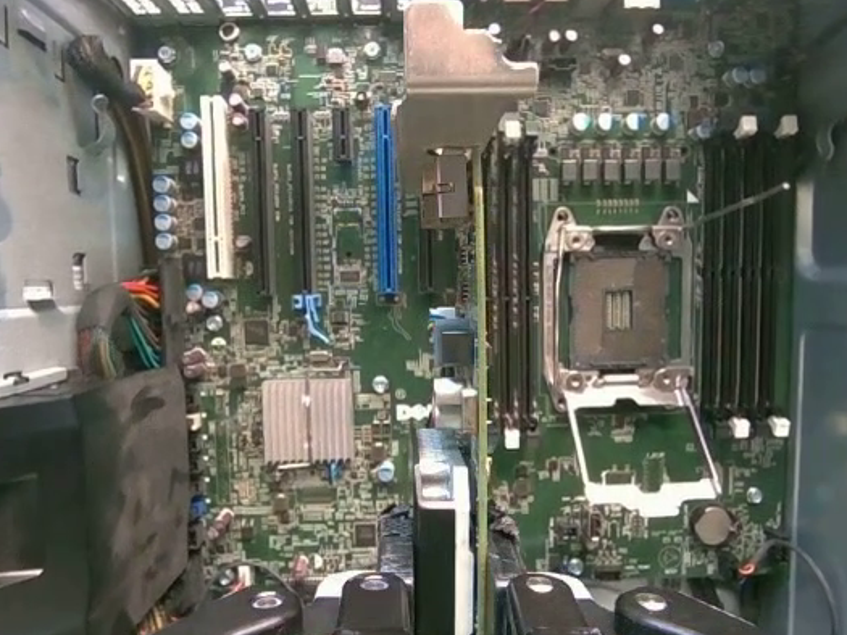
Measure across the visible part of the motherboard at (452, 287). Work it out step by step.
Real span ≈ 30.5 cm
Edges: (185, 300), (789, 271)
Span in pixels = √((789 - 185)² + (300 - 271)²) = 605 px
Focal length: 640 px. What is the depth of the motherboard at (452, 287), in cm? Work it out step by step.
Depth = focal length · real span / span in pixels = 640 · 30.5 / 605 = 32.3 cm
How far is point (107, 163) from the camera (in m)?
0.283
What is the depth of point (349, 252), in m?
0.316
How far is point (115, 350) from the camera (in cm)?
25.2
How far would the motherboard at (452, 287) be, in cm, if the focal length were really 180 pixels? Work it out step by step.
Depth = focal length · real span / span in pixels = 180 · 30.5 / 605 = 9.1 cm
